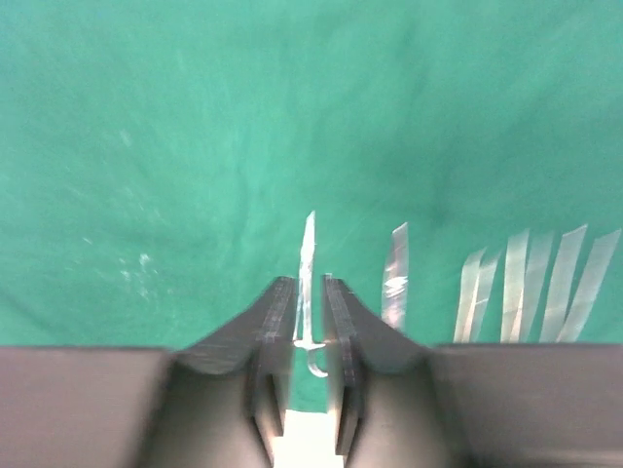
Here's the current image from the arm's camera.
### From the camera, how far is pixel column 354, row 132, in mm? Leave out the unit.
239

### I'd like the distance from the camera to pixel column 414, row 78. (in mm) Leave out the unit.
226

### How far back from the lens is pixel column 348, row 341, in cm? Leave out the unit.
8

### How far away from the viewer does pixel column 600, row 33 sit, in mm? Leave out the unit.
209

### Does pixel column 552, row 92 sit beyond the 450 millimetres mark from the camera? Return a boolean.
False

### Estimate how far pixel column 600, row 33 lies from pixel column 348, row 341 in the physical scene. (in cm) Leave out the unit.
24

